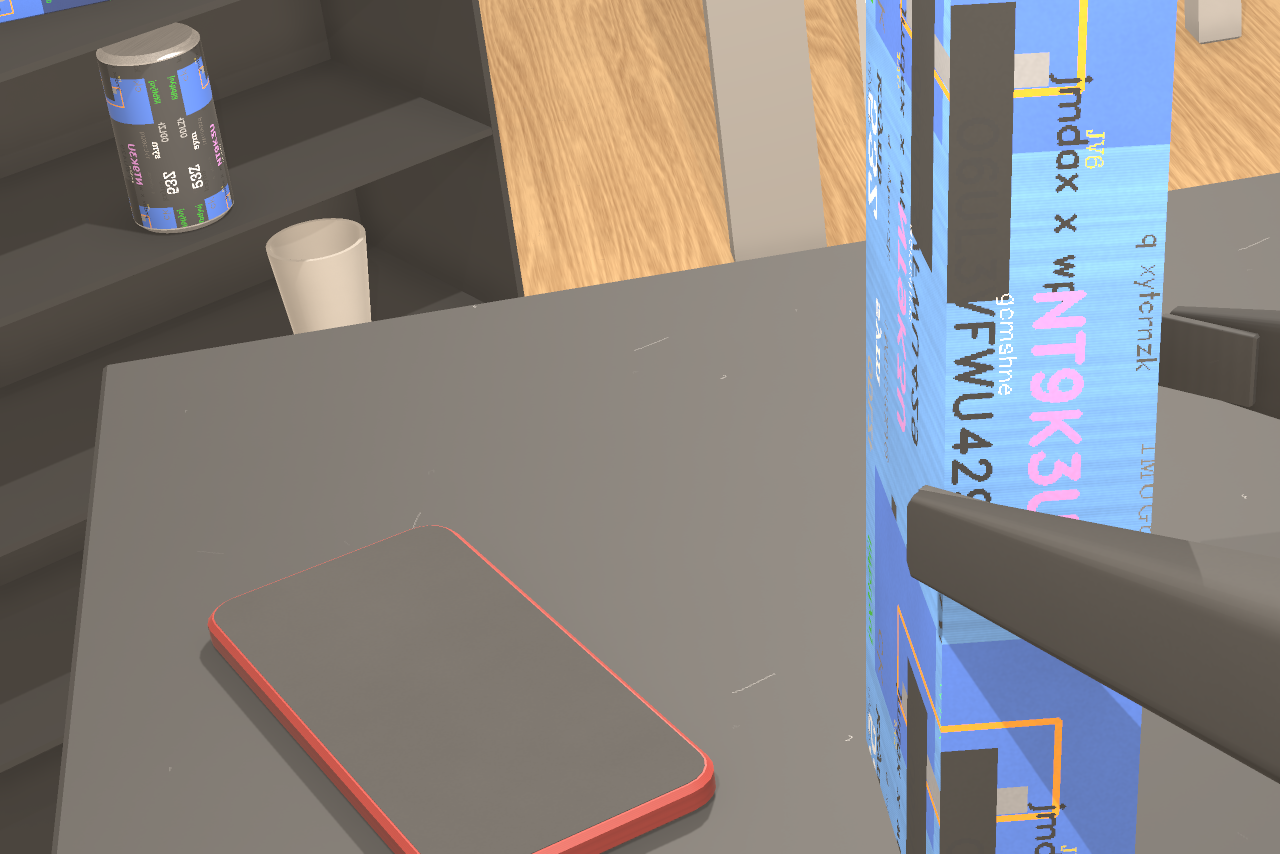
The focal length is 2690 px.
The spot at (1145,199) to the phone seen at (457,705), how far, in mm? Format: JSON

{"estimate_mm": 299}

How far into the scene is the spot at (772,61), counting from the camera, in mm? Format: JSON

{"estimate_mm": 2869}

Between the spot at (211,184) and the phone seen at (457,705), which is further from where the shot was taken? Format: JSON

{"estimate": "spot at (211,184)"}

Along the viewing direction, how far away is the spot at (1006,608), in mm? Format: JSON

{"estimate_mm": 427}

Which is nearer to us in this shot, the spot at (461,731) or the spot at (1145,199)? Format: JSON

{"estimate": "spot at (1145,199)"}

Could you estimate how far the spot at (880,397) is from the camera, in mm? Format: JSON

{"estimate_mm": 504}

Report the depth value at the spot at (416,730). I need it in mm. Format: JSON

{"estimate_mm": 665}

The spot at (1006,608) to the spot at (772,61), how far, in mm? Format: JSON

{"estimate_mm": 2479}

